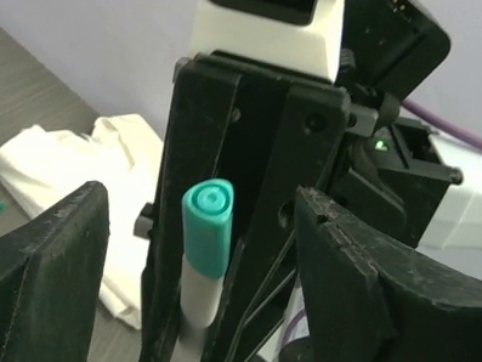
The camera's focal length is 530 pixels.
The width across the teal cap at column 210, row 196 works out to 0.012 metres.
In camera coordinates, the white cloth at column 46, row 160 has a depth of 0.553 metres.
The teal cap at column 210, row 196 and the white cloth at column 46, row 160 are 0.459 metres apart.
